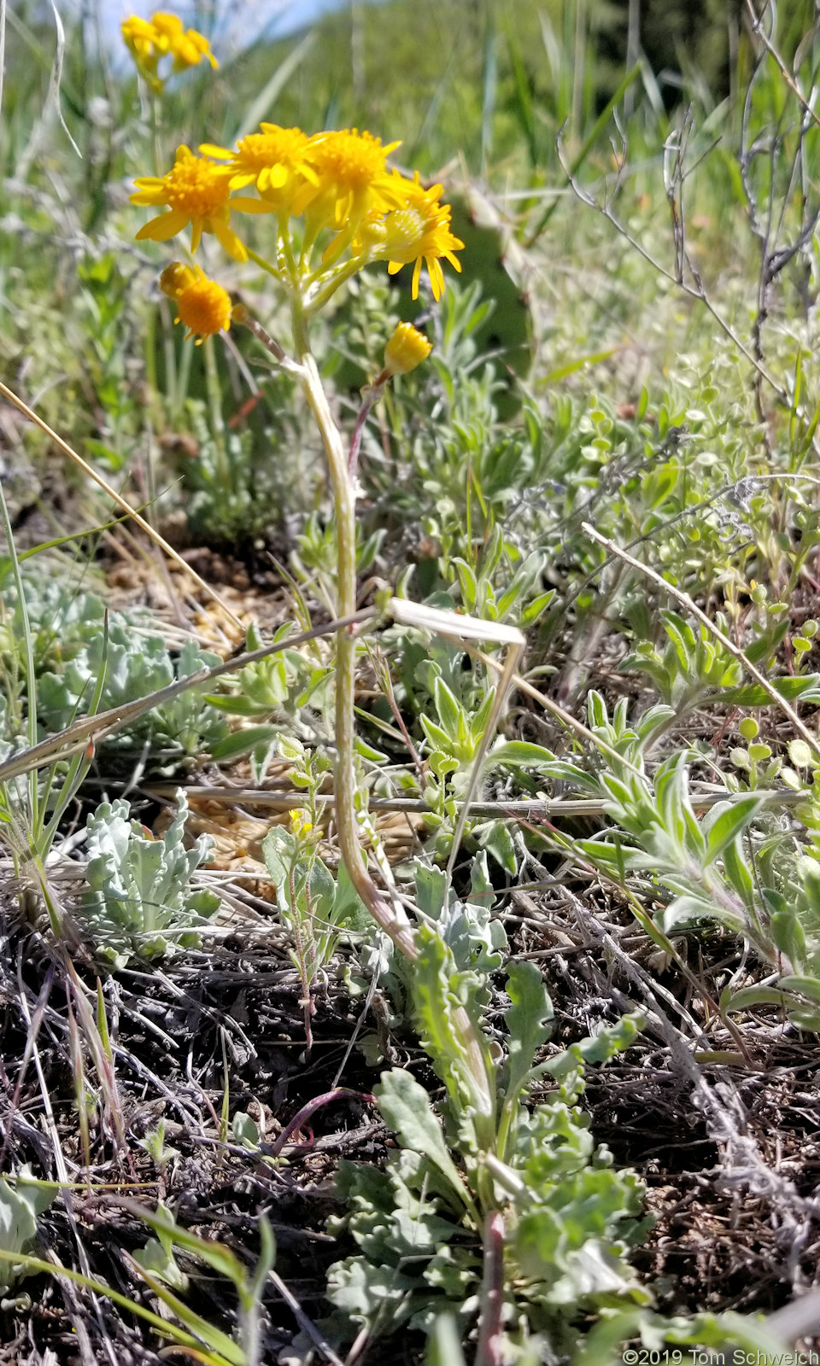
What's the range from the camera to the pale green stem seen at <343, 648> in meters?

About 0.233 metres

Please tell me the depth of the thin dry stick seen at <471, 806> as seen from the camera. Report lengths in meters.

About 0.298 metres

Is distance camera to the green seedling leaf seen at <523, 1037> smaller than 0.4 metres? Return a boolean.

True

